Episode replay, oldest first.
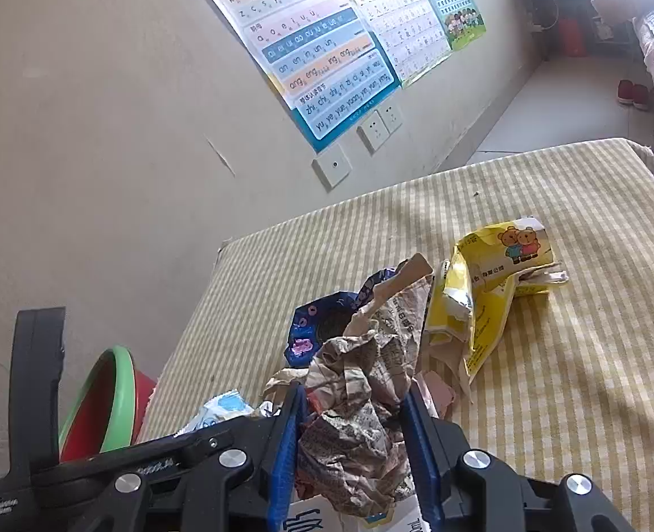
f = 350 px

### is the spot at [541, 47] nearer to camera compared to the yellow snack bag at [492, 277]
No

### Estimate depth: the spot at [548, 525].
1.9 inches

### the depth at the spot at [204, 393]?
12.3 inches

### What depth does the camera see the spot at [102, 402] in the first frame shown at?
18.2 inches

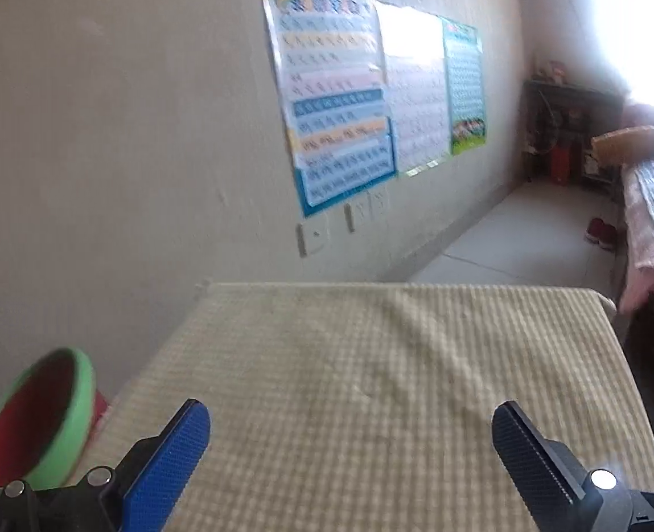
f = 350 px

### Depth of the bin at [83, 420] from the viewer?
10.8 inches

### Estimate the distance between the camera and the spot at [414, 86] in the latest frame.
40.5 inches

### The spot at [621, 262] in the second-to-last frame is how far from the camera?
7.0 inches

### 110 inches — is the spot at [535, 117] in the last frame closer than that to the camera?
Yes

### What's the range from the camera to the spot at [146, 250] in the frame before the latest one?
23.5 inches

